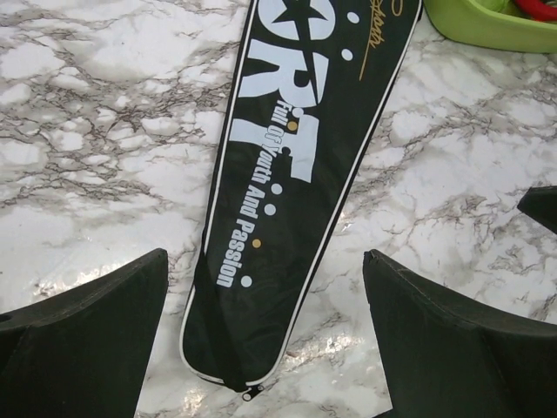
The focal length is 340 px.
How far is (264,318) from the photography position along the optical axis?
33.1 centimetres

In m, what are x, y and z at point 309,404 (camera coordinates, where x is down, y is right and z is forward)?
(0.201, 0.030, 0.356)

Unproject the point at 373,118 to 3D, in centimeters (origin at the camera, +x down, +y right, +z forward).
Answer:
(-12.0, 11.9, 43.4)

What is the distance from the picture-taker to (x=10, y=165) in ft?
1.076

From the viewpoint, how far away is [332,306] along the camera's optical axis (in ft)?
1.270

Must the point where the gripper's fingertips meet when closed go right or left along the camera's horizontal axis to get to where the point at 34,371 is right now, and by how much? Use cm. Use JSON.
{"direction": "left", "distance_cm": 4.4}

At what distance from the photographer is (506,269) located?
0.471 metres

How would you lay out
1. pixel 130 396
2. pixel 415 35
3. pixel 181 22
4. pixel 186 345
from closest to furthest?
pixel 130 396
pixel 186 345
pixel 181 22
pixel 415 35

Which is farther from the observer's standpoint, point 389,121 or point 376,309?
point 389,121

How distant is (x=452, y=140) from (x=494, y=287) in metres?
0.215

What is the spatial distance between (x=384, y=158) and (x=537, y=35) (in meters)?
0.345

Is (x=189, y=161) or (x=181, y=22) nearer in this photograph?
(x=189, y=161)

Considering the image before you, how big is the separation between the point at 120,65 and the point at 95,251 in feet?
0.688

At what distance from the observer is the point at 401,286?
10.3 centimetres

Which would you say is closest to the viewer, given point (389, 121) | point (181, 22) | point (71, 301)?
point (71, 301)

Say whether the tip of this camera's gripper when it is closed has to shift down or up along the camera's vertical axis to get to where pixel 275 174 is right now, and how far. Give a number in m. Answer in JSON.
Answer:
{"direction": "up", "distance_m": 0.061}

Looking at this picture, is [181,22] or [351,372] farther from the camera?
[181,22]

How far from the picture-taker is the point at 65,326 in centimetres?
7.8

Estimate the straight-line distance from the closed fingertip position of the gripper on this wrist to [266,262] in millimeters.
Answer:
197

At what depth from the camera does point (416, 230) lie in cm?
44.3

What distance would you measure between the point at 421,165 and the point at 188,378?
0.391 m

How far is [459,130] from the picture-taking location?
0.507 meters

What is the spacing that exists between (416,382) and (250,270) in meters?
0.253

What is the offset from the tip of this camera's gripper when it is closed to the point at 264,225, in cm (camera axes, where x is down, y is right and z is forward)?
(-0.6, -1.1, 20.2)

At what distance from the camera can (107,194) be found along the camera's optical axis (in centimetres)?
34.7

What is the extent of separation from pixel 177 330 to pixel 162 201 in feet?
0.436

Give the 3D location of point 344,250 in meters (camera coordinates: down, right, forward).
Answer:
(0.044, 0.076, 0.407)
